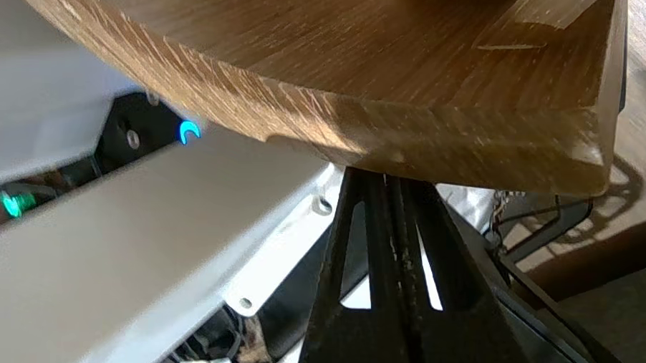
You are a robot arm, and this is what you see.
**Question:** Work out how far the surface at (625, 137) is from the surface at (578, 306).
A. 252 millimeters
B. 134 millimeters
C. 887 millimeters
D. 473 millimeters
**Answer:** A

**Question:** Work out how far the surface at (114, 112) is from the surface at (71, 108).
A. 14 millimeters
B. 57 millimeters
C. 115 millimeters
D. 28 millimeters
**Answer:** B

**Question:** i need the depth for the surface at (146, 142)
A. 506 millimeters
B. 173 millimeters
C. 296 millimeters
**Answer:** C

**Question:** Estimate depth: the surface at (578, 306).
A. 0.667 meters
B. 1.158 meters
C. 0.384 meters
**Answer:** A

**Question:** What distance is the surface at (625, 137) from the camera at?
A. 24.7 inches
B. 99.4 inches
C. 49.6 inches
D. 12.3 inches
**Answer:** A

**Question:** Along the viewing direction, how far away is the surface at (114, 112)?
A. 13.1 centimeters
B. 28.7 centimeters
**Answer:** B

